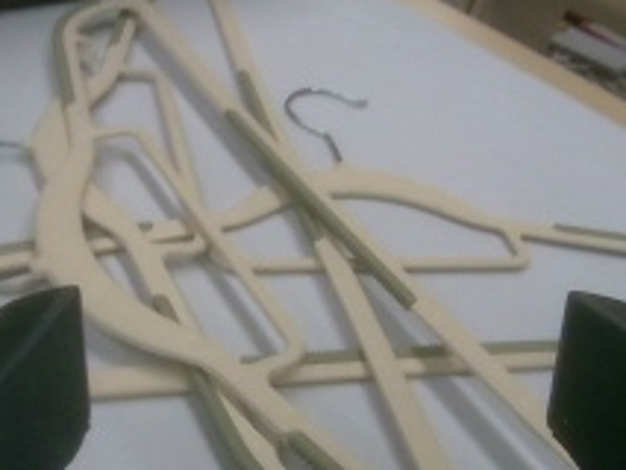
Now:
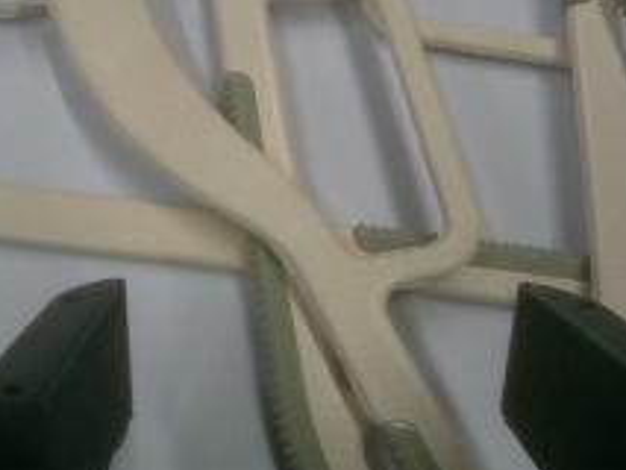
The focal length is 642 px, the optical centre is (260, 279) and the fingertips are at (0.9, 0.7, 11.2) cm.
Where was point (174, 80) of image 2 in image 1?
[128, 300]
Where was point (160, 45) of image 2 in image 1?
[115, 286]
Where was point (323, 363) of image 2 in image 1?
[244, 419]
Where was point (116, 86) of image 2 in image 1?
[96, 308]
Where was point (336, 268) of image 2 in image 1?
[237, 370]
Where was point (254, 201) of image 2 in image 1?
[182, 346]
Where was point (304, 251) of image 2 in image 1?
[216, 364]
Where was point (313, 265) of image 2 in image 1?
[224, 370]
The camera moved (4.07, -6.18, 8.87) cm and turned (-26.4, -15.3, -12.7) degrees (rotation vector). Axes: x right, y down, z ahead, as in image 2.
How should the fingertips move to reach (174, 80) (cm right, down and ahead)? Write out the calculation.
Match in image 1: (128, 300)
Lens distortion: small
Without the rotation = (128, 300) rotated by (26.4, 15.3, 12.7) degrees = (332, -24)
Parallax in x = 332 - 174 = 158 px
Pixels from centre = 332 - 260 = 72 px
Depth = (focal length * move right - pixels from centre * move ahead) / parallax = (642 * 4.07 - 72 * 8.87) / 158 = (2612.94 - 638.64) / 158 = 1974.3 / 158 = 12.5 cm
Right of the camera = (x - centre x) * depth / focal length = (174 - 260) * 12.5 / 642 = -1.7 cm
Down from the camera = (y - centre y) * depth / focal length = (80 - 279) * 12.5 / 642 = -3.9 cm
From the fingertips = (right, down, depth) - fingertips = (-1.7, -3.9, 12.5) - (0.9, 0.7, 11.2) = (-2.6, -4.6, 1.3) cm
Between the fingers? no
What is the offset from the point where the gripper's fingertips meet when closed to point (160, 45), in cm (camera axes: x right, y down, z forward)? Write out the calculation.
Match in image 1: (115, 286)
Lens distortion: small
Without the rotation = (115, 286) rotated by (26.4, 15.3, 12.7) degrees = (322, -43)
Parallax in x = 322 - 160 = 162 px
Pixels from centre = 322 - 260 = 62 px
Depth = (focal length * move right - pixels from centre * move ahead) / parallax = (642 * 4.07 - 62 * 8.87) / 162 = (2612.94 - 549.94) / 162 = 2063 / 162 = 12.7 cm
Right of the camera = (x - centre x) * depth / focal length = (160 - 260) * 12.7 / 642 = -2.0 cm
Down from the camera = (y - centre y) * depth / focal length = (45 - 279) * 12.7 / 642 = -4.6 cm
From the fingertips = (right, down, depth) - fingertips = (-2.0, -4.6, 12.7) - (0.9, 0.7, 11.2) = (-2.9, -5.3, 1.5) cm
Between the fingers? no
